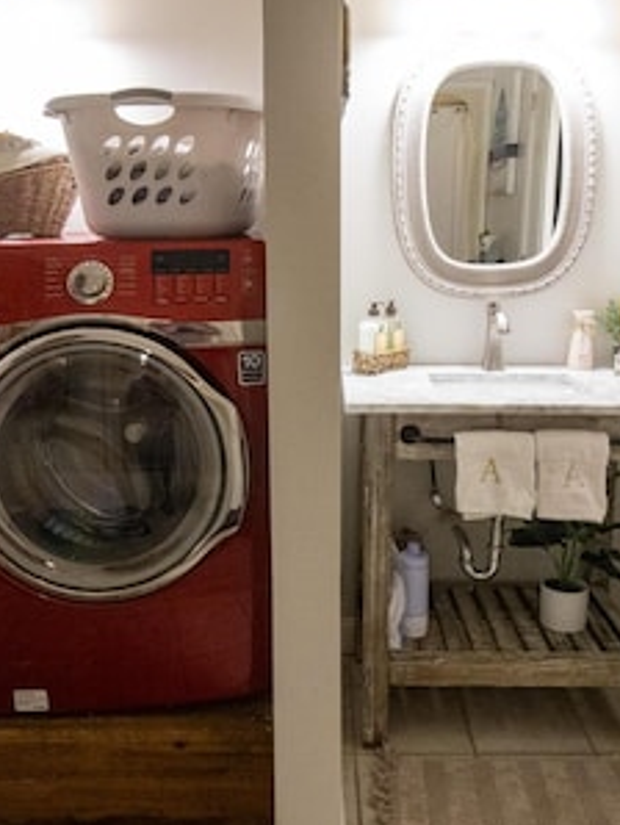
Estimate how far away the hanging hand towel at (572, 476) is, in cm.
186.1
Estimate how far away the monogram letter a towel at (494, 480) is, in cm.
185.6
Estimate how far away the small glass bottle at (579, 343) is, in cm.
226.0
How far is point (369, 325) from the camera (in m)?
2.215
